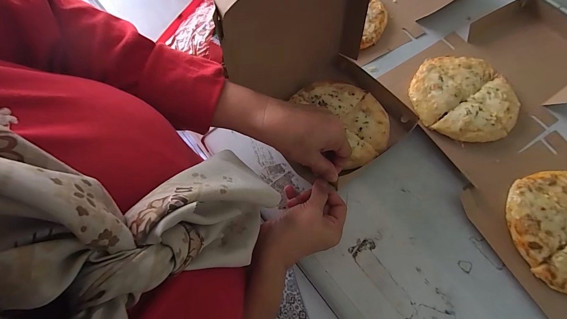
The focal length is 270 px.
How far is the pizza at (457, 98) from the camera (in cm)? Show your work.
Edge pixels: (409, 98), (518, 99)
Physical span ≈ 16.4 cm
Apparent span = √((518 - 409)² + (99 - 98)²) = 109 px
Depth = focal length × physical span / apparent span = 270 × 16.4 / 109 = 40.6 cm
